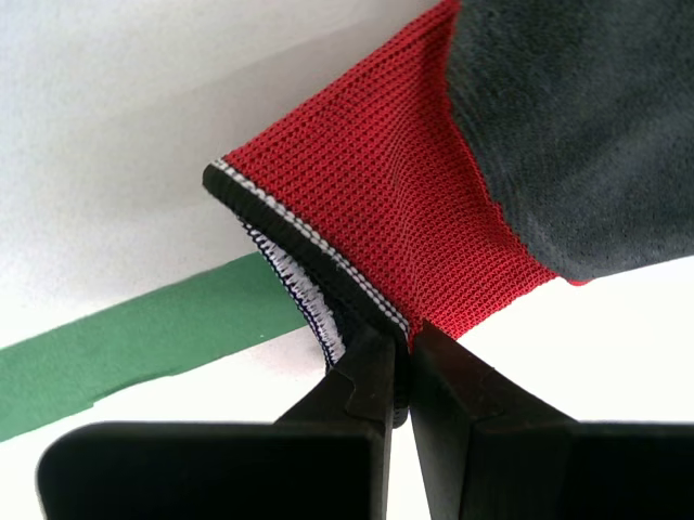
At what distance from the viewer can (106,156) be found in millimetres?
105

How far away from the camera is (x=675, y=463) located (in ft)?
0.11

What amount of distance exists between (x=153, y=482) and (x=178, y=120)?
0.09 meters

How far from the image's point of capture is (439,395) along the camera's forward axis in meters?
0.07

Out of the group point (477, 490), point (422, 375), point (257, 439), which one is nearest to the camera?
point (257, 439)

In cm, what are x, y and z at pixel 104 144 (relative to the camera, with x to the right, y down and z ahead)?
(-6.0, -2.9, 10.4)

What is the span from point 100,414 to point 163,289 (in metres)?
0.04

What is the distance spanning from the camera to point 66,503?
0.118 feet

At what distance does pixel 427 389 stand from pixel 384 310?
29 millimetres

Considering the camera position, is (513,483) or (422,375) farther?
(422,375)

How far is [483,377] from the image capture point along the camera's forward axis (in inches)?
2.71

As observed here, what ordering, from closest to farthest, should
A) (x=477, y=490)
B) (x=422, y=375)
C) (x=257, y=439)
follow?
(x=257, y=439)
(x=477, y=490)
(x=422, y=375)

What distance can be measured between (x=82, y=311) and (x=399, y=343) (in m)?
0.09

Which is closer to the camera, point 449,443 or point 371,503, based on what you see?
point 371,503

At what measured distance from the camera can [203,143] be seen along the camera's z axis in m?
0.11

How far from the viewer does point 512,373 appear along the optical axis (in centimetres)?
14.3

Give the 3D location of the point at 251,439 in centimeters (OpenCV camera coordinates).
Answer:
(-0.8, 1.4, 3.3)

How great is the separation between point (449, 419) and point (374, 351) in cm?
1.9

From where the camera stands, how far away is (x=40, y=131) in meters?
0.10

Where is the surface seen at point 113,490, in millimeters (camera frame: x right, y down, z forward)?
(-20, 19, 35)

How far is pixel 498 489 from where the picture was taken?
4.9 centimetres
